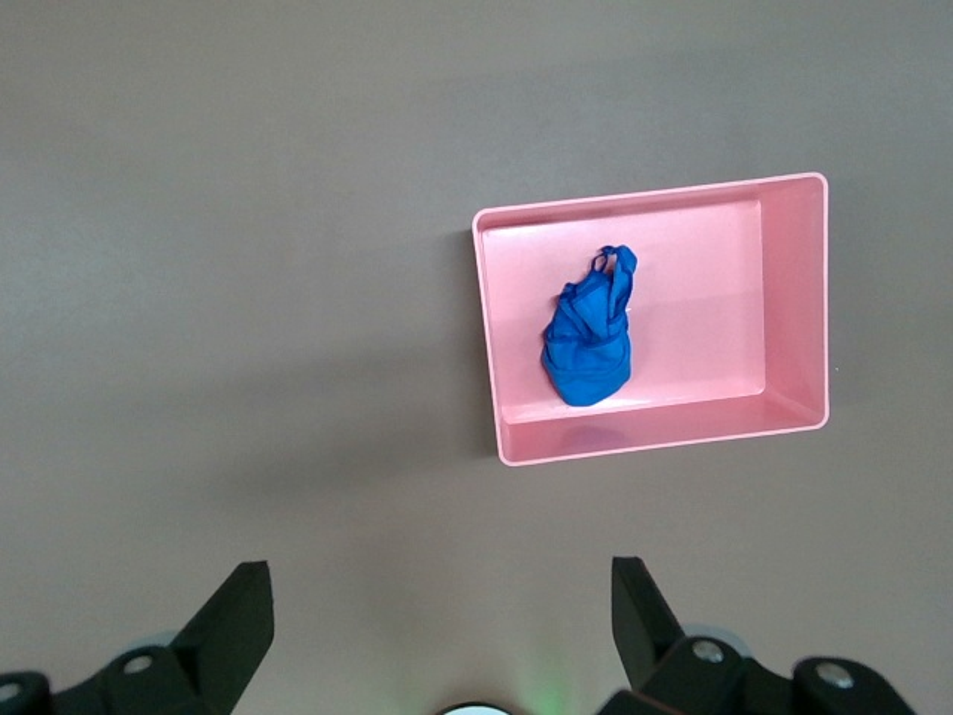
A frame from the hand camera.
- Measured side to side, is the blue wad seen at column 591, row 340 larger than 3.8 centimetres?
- Yes.
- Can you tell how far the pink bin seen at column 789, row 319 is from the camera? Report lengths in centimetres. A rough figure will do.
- About 58 centimetres.
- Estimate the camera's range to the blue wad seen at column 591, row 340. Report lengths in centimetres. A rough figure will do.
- About 59 centimetres.
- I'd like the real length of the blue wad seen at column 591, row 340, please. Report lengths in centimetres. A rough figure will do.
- About 16 centimetres.
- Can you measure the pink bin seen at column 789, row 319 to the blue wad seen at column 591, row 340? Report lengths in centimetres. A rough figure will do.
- About 20 centimetres.
